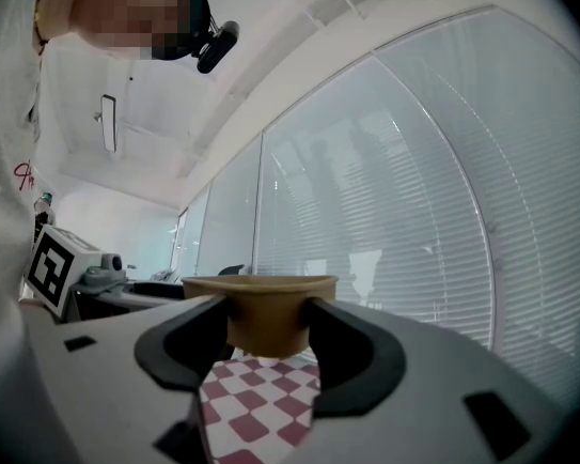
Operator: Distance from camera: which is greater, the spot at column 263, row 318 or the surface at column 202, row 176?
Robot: the surface at column 202, row 176
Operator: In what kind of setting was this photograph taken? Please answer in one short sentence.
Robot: The photograph was taken indoors, in a bright room resembling an office or a laboratory.
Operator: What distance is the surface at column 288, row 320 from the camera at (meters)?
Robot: 0.09 metres
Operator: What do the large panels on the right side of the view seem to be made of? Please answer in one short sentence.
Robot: The large panels seem to be made of glass.
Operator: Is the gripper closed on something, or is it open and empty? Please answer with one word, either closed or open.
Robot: Closed
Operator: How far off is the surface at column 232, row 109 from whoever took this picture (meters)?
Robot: 1.96 metres
